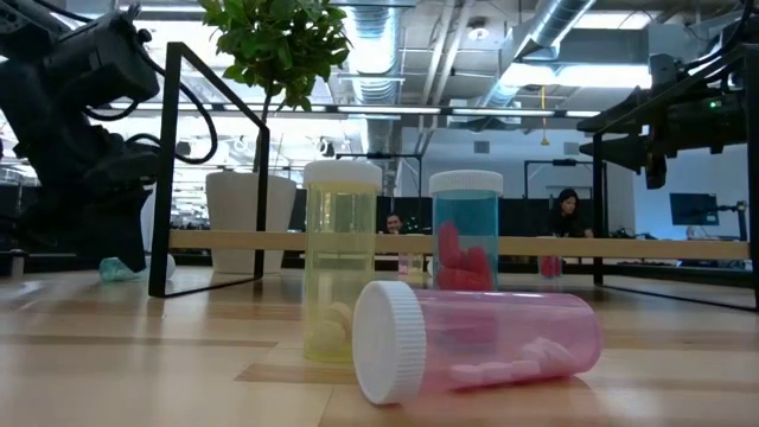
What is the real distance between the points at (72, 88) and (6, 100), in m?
0.059
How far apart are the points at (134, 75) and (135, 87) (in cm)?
1.4
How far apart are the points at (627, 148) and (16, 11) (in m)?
0.663
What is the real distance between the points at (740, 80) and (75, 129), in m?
0.703
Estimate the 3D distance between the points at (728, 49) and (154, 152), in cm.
61.2
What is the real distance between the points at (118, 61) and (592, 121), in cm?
51.2
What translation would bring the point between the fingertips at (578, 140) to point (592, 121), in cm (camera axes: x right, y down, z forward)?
0.1, -1.8, -3.2
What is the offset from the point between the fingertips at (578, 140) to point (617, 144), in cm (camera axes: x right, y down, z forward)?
5.1, 0.5, -0.1
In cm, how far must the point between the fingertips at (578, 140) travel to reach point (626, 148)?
6.0
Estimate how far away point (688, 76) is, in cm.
45.7
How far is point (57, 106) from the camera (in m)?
0.346
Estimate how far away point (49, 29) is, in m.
0.338
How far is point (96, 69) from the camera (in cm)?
32.9
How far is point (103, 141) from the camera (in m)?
0.378
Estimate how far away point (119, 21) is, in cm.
35.0
